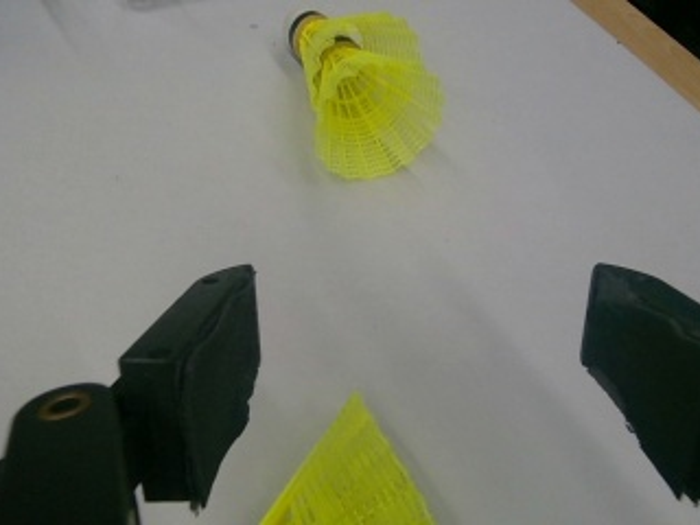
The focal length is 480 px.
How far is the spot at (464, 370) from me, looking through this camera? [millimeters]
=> Approx. 205 mm
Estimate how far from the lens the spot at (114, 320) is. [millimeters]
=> Approx. 196 mm
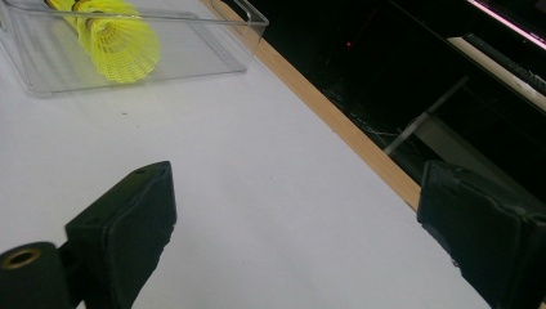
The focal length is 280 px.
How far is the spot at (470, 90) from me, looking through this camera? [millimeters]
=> Approx. 1327 mm
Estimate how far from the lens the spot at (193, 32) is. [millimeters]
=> Approx. 289 mm
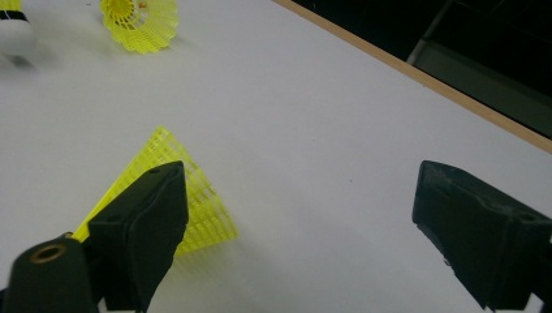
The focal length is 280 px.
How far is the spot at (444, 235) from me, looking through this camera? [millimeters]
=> Approx. 80 mm
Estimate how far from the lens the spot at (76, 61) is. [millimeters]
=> Approx. 226 mm
